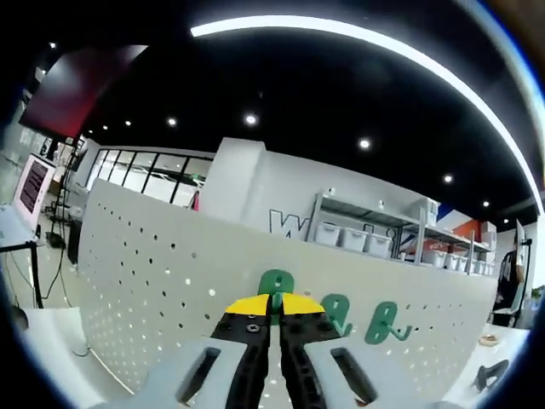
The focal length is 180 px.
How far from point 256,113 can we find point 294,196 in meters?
1.42

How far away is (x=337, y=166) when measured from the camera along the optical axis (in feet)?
9.12

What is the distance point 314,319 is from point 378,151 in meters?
3.03

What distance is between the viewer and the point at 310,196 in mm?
2626

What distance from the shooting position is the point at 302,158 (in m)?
2.81

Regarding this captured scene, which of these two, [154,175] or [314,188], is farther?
[154,175]

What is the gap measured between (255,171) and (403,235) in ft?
8.36

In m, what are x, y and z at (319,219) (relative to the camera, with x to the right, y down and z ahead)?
(0.638, 0.126, 2.531)

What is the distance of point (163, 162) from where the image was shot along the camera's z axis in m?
3.58

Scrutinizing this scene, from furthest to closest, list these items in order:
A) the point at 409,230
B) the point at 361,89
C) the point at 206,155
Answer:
the point at 206,155 > the point at 409,230 > the point at 361,89

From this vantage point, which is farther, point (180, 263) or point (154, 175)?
point (154, 175)

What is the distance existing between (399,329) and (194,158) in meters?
4.06

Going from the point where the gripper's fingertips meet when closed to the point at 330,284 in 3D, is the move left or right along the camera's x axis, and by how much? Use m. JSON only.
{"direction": "right", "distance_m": 0.033}

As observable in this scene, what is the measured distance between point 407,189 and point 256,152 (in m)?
2.68

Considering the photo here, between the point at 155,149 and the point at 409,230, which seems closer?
the point at 409,230

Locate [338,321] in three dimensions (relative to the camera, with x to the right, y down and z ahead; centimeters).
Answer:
(5.2, 9.2, 12.2)

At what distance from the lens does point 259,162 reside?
8.718ft

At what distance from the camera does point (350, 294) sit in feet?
0.42

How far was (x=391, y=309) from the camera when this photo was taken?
118 mm

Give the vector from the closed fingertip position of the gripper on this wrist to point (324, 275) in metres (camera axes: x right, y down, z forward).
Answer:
(0.027, -0.004, 0.005)

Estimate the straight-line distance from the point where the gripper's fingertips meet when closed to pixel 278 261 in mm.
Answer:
21

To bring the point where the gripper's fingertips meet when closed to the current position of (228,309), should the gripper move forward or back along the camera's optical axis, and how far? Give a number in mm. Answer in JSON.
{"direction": "back", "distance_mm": 47}

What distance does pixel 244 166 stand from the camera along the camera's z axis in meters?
2.55

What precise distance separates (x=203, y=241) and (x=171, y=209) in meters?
0.05

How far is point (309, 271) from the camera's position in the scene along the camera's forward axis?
0.442 ft

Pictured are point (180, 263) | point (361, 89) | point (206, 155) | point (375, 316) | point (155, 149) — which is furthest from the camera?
point (155, 149)

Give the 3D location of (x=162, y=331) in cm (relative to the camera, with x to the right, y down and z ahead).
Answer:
(-12.1, 12.8, 13.1)
